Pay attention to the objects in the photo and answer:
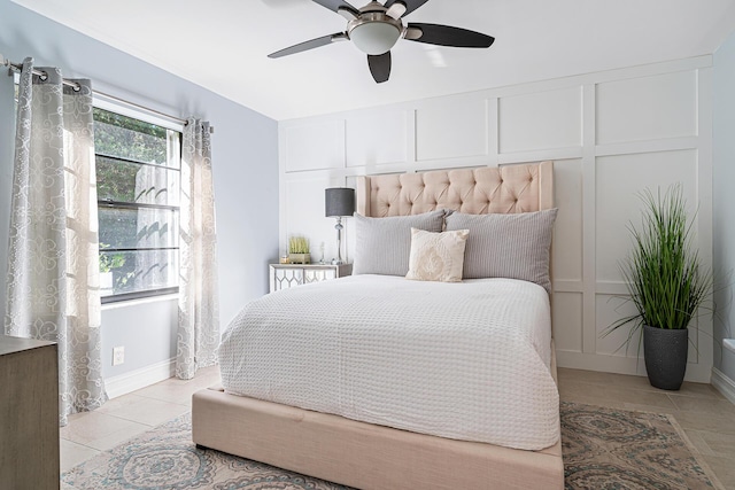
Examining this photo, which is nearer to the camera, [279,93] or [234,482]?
[234,482]

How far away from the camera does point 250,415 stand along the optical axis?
182 centimetres

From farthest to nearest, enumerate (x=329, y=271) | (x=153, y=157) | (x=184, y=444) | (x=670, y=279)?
1. (x=329, y=271)
2. (x=153, y=157)
3. (x=670, y=279)
4. (x=184, y=444)

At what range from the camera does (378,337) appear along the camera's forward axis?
1.62m

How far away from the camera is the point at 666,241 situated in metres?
2.80

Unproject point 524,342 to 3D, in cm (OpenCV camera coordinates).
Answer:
(56, 35, 144)

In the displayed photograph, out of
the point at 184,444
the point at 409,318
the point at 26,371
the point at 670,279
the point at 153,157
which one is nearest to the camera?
the point at 26,371

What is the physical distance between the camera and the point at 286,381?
1786mm

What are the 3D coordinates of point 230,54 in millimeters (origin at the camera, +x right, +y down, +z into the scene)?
(-1002, -1393, 2953)

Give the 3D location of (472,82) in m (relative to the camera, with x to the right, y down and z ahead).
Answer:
(0.90, -1.40, 3.47)

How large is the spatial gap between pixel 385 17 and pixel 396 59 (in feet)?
3.70

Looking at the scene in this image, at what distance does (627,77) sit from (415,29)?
207cm

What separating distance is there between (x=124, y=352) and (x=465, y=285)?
8.02ft

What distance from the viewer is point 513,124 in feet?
11.6

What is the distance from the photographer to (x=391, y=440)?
5.10 feet

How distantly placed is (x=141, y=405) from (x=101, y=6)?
2.47 metres

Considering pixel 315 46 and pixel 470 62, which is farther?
pixel 470 62

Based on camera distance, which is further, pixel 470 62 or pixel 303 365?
pixel 470 62

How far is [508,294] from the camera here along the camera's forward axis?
204 cm

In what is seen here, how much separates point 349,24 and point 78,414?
9.09 ft

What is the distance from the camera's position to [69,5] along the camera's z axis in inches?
92.6

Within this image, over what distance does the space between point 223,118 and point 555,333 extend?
353cm

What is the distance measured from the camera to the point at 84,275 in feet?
8.42
